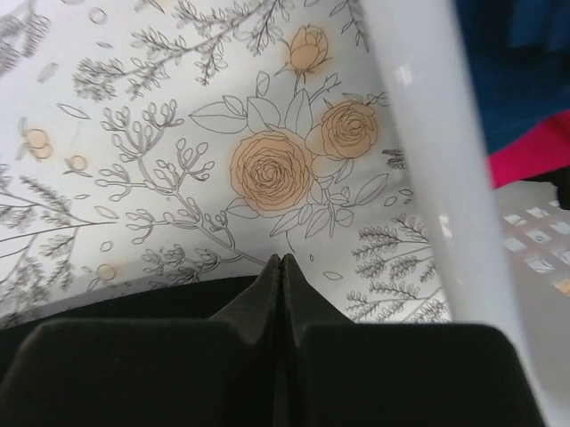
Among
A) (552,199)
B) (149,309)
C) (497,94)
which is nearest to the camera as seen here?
(497,94)

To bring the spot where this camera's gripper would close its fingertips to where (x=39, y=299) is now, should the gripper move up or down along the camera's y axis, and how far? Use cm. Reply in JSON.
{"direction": "down", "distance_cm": 2.3}

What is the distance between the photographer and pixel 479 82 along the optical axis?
96 mm

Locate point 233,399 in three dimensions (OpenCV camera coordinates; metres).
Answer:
(-0.006, 0.023, 0.043)

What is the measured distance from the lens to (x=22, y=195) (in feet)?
0.535

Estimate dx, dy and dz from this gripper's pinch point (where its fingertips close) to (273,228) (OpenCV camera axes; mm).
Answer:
(-4, -14, 23)

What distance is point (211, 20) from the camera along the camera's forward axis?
149 millimetres

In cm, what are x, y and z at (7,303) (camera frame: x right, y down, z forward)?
(-14.1, 4.4, 17.6)

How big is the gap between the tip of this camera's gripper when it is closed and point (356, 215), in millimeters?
48

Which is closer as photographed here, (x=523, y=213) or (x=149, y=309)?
(x=523, y=213)

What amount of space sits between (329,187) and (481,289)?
0.106 m

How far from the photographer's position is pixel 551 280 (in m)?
0.122

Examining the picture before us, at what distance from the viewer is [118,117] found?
15.7 centimetres

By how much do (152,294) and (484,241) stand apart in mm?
157

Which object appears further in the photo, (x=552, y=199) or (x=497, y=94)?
(x=552, y=199)

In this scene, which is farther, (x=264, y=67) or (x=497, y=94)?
(x=264, y=67)

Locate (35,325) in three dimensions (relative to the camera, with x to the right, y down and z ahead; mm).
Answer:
(-129, 56, 178)

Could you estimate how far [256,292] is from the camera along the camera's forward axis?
100mm

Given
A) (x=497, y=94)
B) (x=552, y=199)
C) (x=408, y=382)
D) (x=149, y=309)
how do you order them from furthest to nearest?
(x=149, y=309) → (x=552, y=199) → (x=497, y=94) → (x=408, y=382)

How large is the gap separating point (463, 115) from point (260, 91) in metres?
0.113

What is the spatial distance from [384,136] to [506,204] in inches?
2.55

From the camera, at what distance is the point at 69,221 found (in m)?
0.167

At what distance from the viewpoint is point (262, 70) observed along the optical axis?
0.155 metres

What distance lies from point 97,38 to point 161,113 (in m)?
0.040

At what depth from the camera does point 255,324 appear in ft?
0.253

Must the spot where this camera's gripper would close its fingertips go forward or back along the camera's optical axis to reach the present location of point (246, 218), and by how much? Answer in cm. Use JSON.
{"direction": "forward", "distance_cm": 2.1}

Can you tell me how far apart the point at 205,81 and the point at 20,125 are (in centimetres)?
8.6
